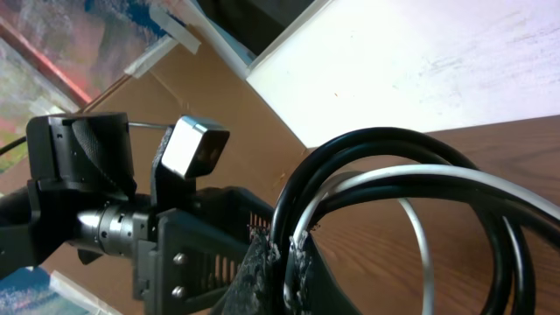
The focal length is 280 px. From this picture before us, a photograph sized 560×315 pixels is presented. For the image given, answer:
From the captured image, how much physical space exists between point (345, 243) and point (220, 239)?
0.435 meters

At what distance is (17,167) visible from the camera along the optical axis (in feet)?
2.472

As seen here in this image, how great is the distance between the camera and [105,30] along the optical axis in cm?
86.0

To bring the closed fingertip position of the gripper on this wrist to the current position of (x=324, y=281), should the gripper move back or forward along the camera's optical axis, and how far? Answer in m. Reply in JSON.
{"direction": "back", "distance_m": 0.030}

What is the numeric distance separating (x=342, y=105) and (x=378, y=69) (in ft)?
0.587

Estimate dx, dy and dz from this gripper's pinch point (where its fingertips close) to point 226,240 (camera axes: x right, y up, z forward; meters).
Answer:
(-0.031, -0.017, 0.080)

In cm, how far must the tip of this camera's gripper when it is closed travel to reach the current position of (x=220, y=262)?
9.4

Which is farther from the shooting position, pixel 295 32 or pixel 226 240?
pixel 295 32

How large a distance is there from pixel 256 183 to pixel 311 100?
0.365 meters

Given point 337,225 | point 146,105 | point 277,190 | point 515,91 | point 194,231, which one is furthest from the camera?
point 277,190

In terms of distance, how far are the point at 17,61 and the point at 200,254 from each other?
94.7 centimetres

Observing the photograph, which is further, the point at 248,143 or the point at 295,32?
the point at 248,143

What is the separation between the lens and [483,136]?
50.8 cm

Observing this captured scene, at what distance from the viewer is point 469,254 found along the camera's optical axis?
0.371m

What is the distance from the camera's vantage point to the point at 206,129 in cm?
20.0

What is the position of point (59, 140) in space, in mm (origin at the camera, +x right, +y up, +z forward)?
(-172, 12, 221)

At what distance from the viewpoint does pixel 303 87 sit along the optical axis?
2.735ft

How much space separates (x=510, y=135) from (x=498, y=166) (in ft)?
0.232

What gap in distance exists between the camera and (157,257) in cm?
17.1

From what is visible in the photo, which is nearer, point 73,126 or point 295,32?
point 73,126

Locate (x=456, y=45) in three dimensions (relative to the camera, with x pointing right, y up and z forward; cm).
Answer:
(29.2, 18.0, 45.8)

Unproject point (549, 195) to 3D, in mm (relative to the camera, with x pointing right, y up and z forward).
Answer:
(345, -50, 356)

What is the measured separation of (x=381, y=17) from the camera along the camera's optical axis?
51.4cm

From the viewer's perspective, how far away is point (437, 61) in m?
0.500

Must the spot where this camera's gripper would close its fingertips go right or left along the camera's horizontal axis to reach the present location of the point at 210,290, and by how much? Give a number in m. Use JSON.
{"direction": "left", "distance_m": 0.042}

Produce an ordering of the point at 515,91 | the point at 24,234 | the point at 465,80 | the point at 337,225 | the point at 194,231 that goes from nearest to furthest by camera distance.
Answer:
1. the point at 194,231
2. the point at 24,234
3. the point at 515,91
4. the point at 465,80
5. the point at 337,225

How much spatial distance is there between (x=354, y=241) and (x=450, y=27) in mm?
400
